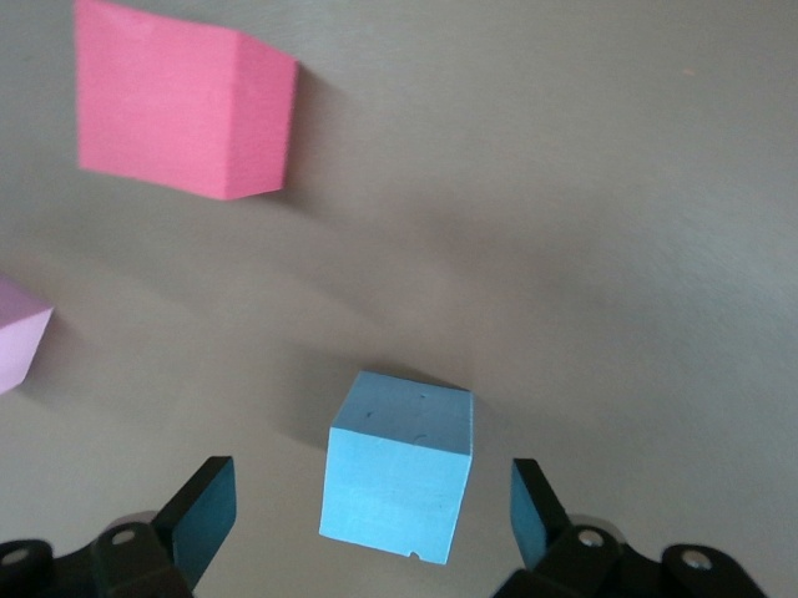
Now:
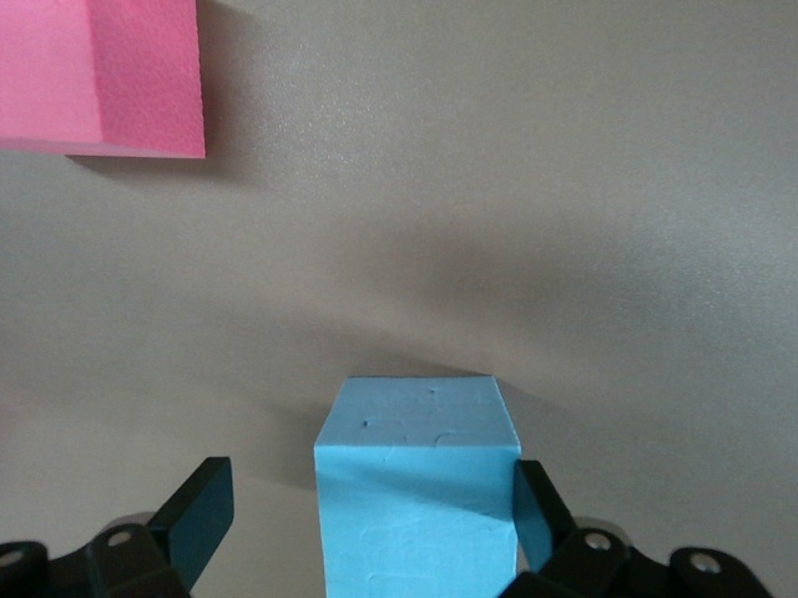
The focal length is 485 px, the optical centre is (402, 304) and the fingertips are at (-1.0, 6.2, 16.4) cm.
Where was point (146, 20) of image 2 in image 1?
[263, 99]
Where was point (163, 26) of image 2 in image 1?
[272, 99]
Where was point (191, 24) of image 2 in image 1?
[288, 90]
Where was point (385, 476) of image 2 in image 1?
[376, 459]
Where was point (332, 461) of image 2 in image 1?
[340, 442]
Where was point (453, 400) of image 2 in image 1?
[435, 408]
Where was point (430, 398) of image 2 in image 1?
[419, 402]
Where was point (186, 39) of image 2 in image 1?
[284, 102]
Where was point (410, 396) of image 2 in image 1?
[405, 398]
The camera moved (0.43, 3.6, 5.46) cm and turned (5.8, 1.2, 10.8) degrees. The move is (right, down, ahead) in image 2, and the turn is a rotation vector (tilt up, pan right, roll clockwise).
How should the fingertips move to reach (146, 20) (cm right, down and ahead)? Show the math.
Match in image 1: (263, 99)
Lens distortion: small
Corrected for the turn = (263, 99) rotated by (-5.8, -1.2, -10.8) degrees = (226, 183)
Shift in y = 183 - 20 = 163 px
Pixels from centre = 183 - 304 = -121 px
Depth = (focal length * move down - pixels from centre * move ahead) / shift = (485 * 3.6 - (-121) * 5.46) / 163 = (1746 - (-660.66)) / 163 = 2406.66 / 163 = 14.8 cm
Right of the camera ≈ -7.9 cm
Down from the camera ≈ -8.8 cm
From the fingertips = (right, down, depth) - fingertips = (-7.9, -8.8, 14.8) - (-1.0, 6.2, 16.4) = (-6.9, -15.0, -1.6) cm
Would closing now pinch that exact spot? no
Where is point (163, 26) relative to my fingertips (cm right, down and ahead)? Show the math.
Match in image 1: (272, 99)
Lens distortion: small
Corrected for the turn = (272, 99) rotated by (-5.8, -1.2, -10.8) degrees = (235, 181)
Shift in y = 181 - 26 = 155 px
Pixels from centre = 181 - 304 = -123 px
Depth = (focal length * move down - pixels from centre * move ahead) / shift = (485 * 3.6 - (-123) * 5.46) / 155 = (1746 - (-671.58)) / 155 = 2417.58 / 155 = 15.6 cm
Right of the camera = (x - centre x) * depth / focal length = (163 - 402) * 15.6 / 485 = -7.7 cm
Down from the camera = (y - centre y) * depth / focal length = (26 - 304) * 15.6 / 485 = -8.9 cm
From the fingertips = (right, down, depth) - fingertips = (-7.7, -8.9, 15.6) - (-1.0, 6.2, 16.4) = (-6.7, -15.1, -0.8) cm
Would closing now pinch that exact spot? no
